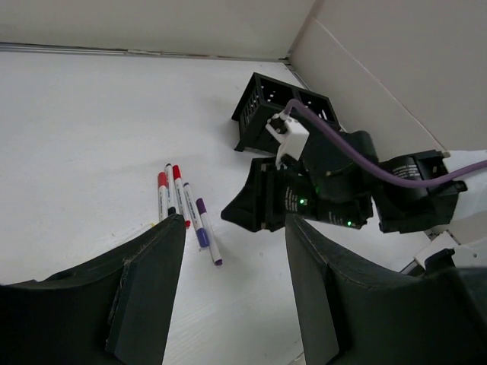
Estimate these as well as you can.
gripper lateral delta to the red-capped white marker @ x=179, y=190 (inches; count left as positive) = +4
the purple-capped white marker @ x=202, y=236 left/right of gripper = left
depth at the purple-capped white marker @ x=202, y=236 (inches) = 19
